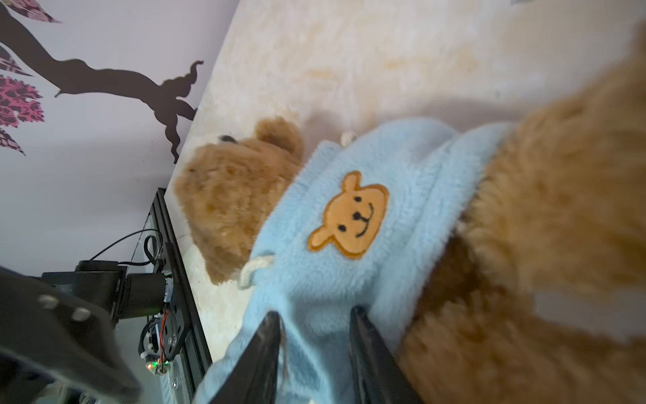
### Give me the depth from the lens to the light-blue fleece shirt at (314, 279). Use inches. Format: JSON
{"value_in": 3.8}

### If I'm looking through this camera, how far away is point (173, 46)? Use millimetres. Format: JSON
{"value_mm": 511}

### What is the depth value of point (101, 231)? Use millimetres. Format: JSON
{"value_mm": 583}

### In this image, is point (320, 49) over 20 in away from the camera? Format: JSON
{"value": false}

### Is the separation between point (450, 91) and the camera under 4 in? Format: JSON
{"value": false}

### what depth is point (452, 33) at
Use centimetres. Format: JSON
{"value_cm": 16.5}

